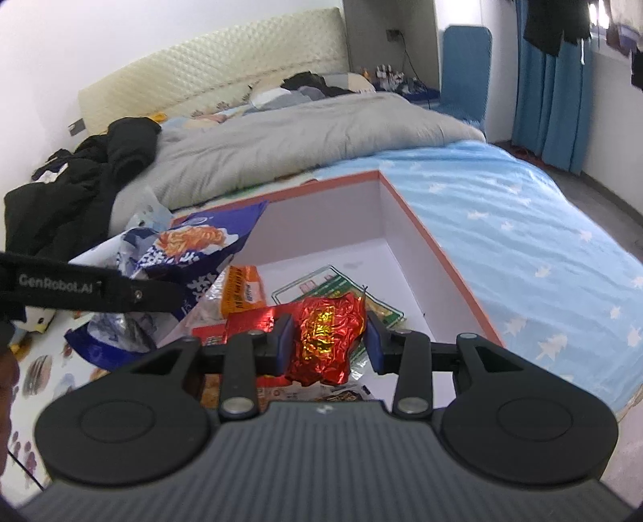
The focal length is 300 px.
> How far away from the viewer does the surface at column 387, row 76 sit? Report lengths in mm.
1713
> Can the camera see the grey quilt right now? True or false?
true
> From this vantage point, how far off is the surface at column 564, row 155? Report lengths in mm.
1440
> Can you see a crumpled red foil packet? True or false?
true
